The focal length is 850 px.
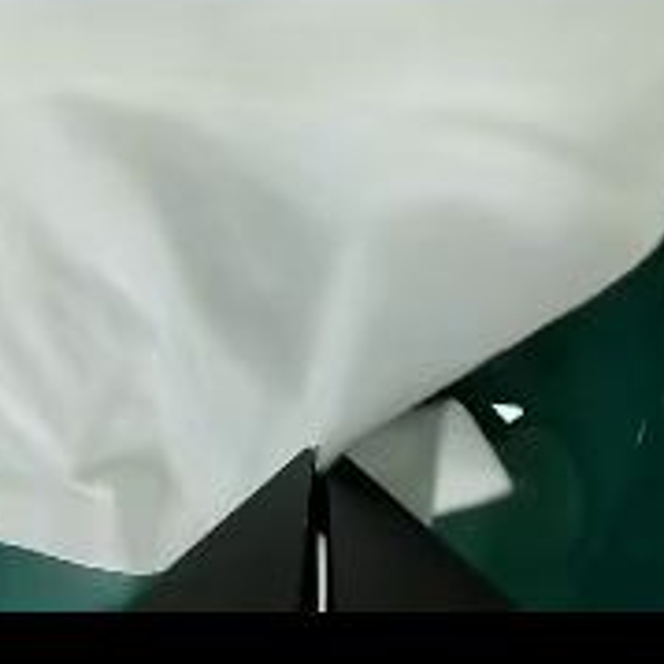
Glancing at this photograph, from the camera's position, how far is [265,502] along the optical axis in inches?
5.41

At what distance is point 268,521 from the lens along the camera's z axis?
0.13 metres

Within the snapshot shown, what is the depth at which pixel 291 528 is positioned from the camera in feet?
0.42

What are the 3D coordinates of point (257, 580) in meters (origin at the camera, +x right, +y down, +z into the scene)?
(-0.010, 0.033, 0.110)

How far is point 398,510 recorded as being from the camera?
13.5cm

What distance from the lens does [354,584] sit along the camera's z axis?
11.4 cm

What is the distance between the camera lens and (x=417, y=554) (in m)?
0.12

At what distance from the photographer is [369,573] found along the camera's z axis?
0.372 feet

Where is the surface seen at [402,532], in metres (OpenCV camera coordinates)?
(0.010, 0.030, 0.126)

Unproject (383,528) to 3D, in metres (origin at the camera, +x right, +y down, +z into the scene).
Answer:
(0.008, 0.029, 0.127)

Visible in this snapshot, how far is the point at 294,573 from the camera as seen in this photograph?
0.12 metres

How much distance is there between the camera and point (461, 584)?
110 millimetres
